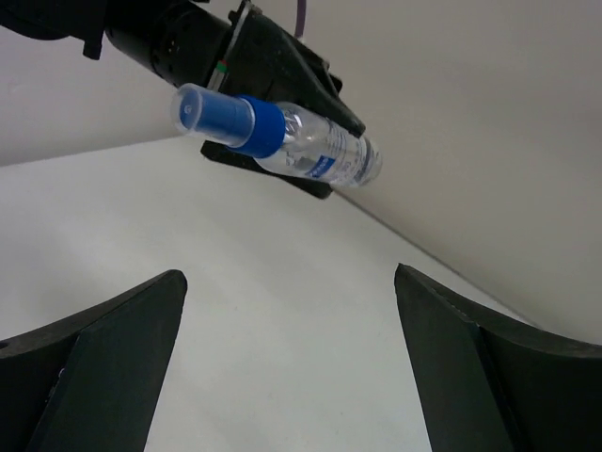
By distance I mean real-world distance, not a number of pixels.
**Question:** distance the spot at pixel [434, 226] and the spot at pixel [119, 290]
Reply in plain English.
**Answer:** I'd say 19.6 in.

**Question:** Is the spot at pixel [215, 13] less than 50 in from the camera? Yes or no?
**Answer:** yes

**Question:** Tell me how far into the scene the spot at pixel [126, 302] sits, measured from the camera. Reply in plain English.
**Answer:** I'd say 4.1 in.

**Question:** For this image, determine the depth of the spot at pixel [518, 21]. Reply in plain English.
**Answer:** Depth: 18.6 in.

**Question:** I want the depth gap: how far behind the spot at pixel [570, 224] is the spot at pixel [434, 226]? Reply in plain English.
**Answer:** About 5.7 in.

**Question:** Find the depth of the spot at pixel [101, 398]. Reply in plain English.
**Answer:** The camera is 3.5 in from the spot at pixel [101, 398].

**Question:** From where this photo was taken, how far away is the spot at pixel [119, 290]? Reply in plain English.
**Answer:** Somewhere near 17.6 in.

